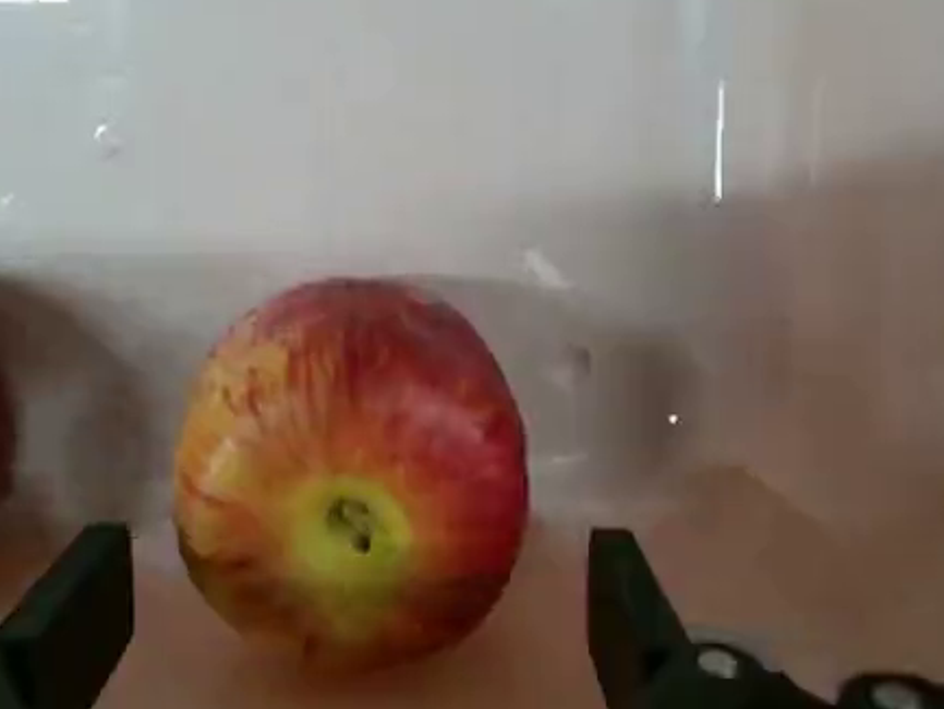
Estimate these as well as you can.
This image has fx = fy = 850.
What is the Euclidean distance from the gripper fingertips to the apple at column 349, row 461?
0.030 meters
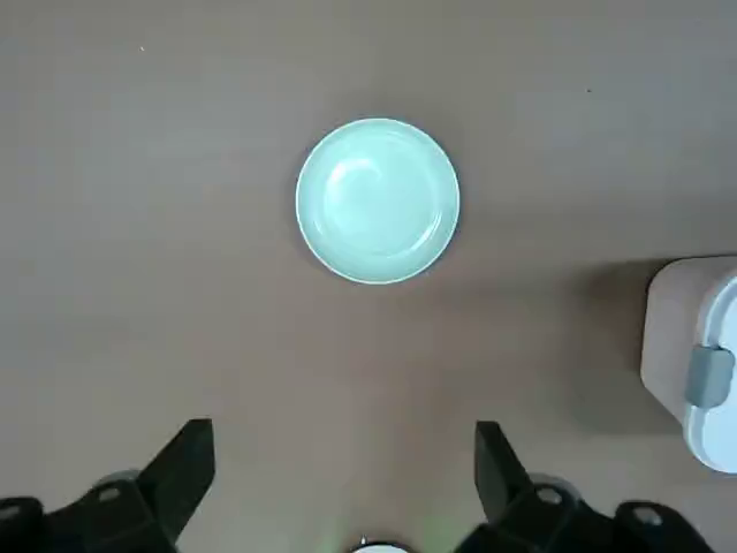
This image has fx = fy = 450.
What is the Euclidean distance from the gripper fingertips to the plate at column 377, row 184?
0.434 meters
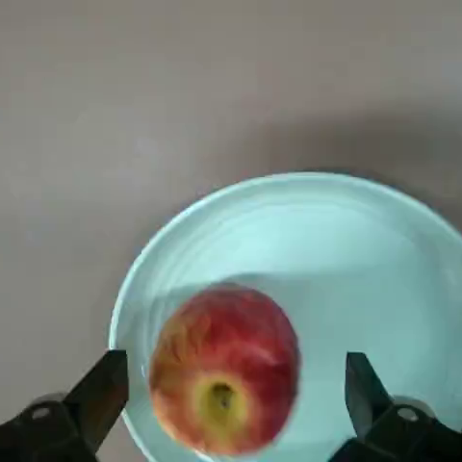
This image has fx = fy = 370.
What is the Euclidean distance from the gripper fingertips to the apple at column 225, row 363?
0.010 meters
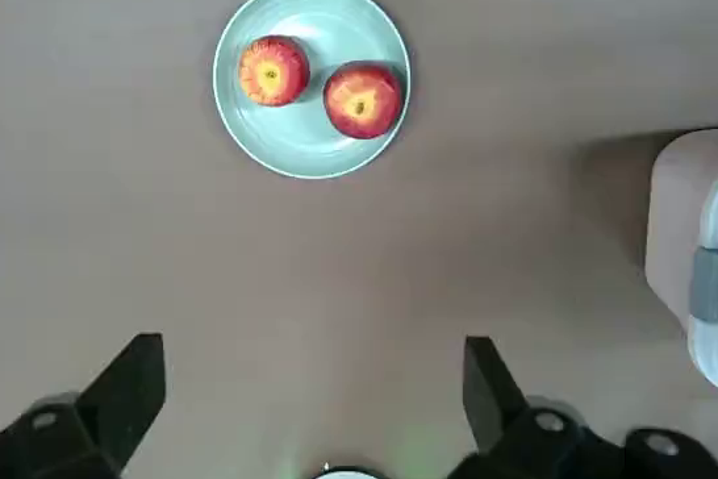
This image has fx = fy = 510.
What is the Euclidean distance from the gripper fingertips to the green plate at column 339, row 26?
0.412 meters
